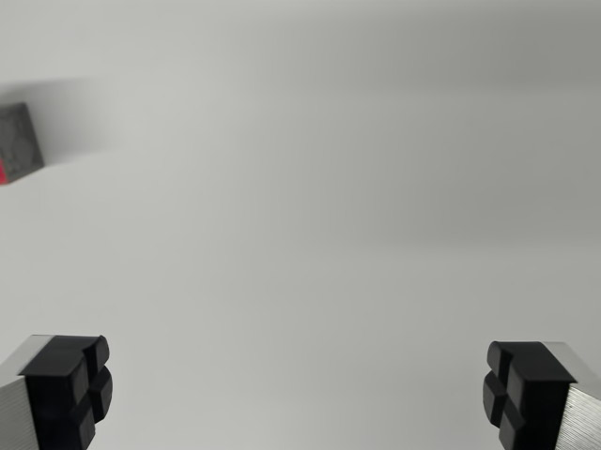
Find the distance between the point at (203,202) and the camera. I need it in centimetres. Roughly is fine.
About 40 centimetres.
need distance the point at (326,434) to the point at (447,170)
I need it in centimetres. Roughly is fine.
About 29 centimetres.
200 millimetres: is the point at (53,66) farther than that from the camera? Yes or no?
Yes.
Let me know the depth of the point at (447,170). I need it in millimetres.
About 391 millimetres.
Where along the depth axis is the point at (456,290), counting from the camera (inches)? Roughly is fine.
About 17 inches.
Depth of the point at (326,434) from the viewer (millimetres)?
About 482 millimetres.
